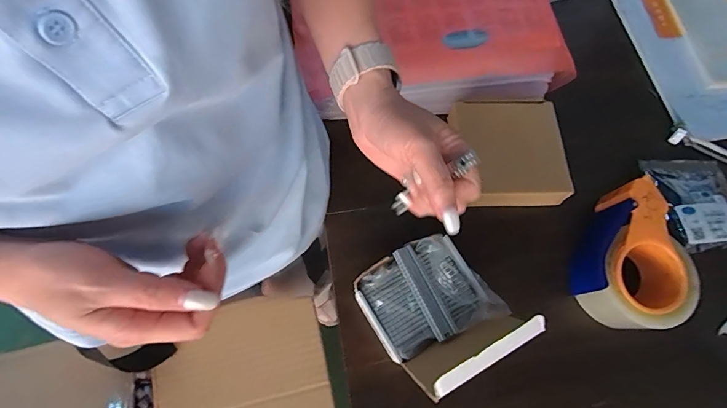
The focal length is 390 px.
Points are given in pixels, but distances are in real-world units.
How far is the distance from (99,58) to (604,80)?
639mm

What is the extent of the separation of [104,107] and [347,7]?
0.184m

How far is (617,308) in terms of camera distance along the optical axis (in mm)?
413

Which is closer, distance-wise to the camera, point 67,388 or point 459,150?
point 459,150

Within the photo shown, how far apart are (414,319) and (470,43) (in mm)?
362

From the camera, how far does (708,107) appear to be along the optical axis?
0.557m

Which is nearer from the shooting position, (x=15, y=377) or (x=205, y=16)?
(x=205, y=16)

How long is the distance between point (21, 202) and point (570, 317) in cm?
51.1

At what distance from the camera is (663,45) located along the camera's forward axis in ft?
1.915

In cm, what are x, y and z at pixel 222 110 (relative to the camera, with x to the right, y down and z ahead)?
(-8.9, -5.9, 24.5)

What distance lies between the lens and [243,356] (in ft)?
1.437

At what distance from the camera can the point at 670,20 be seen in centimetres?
59.5

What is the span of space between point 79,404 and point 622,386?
60.7 cm

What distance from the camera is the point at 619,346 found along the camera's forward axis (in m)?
0.452

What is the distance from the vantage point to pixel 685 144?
0.538m

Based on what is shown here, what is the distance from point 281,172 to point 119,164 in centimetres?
14.2

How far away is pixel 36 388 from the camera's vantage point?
42.9 centimetres

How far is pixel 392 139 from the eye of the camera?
0.889 feet

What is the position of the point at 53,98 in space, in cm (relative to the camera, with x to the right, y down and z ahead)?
(-12.6, -4.3, 15.8)

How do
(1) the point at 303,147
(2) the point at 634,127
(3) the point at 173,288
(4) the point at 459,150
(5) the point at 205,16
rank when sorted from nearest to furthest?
(5) the point at 205,16 → (3) the point at 173,288 → (4) the point at 459,150 → (1) the point at 303,147 → (2) the point at 634,127

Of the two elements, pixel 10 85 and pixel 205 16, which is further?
pixel 205 16

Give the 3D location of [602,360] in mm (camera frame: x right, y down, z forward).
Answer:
(279, 183, 453)

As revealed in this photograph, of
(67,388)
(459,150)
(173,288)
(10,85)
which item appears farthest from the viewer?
(67,388)
